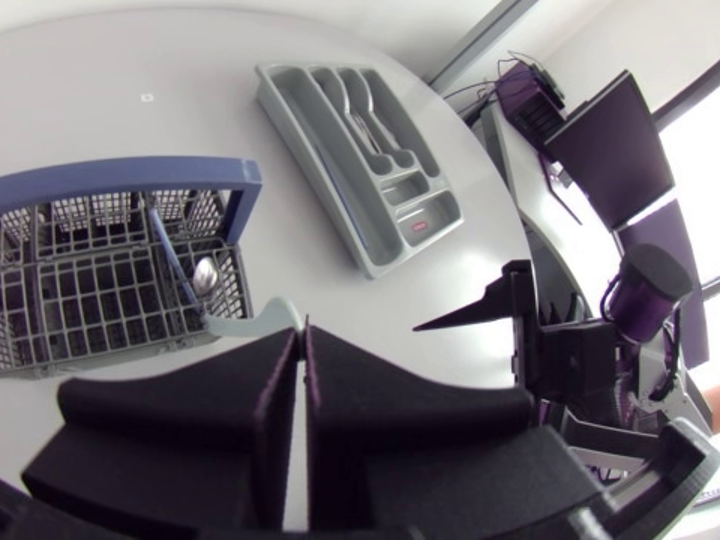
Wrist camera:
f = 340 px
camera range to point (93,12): 330 millimeters
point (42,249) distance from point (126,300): 75 millimeters
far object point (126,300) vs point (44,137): point (44,137)
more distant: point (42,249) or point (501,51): point (501,51)
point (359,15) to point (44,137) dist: 829 millimeters
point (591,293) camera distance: 1116 millimeters
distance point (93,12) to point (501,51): 1521 millimeters
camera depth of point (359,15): 745 millimeters
